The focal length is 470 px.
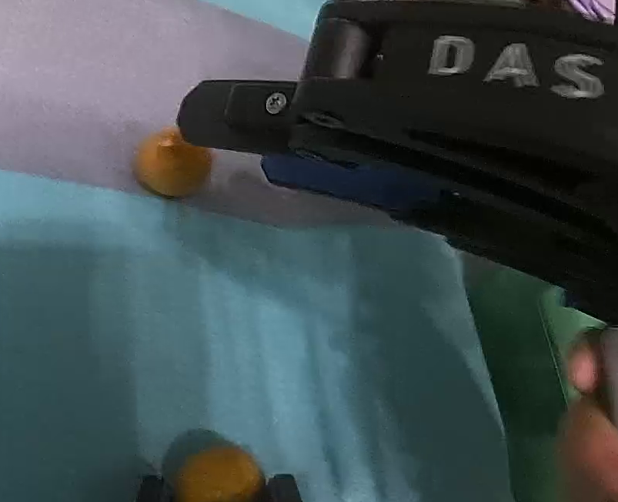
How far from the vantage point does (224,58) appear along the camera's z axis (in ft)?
0.686

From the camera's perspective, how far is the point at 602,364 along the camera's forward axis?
0.253 feet

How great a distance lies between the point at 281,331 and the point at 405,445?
0.210 feet

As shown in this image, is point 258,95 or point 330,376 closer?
point 258,95

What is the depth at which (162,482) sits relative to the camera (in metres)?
0.101

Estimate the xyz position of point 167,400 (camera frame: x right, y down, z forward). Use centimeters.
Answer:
(-4.1, 4.3, 12.8)

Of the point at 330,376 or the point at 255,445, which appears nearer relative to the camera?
the point at 255,445

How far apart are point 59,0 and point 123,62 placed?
0.041 metres

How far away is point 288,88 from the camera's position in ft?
0.318

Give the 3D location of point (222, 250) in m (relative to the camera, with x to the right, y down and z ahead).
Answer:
(-0.032, 0.000, 0.172)

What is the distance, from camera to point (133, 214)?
155 mm

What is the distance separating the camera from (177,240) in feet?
0.529

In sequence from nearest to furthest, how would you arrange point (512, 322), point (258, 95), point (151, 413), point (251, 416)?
point (258, 95) < point (151, 413) < point (251, 416) < point (512, 322)

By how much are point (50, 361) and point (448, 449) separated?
0.478 ft

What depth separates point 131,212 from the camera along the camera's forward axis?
0.509ft

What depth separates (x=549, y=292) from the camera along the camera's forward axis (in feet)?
0.602

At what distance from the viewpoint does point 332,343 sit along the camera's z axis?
0.591ft

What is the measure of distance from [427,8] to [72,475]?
0.122 metres

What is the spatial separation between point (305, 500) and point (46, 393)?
3.40 inches

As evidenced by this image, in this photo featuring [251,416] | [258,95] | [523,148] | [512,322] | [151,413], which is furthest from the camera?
[512,322]

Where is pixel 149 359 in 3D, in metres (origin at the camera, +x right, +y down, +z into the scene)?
(-0.047, 0.031, 0.132)

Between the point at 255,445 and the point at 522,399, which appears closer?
the point at 255,445

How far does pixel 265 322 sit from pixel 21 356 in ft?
0.281
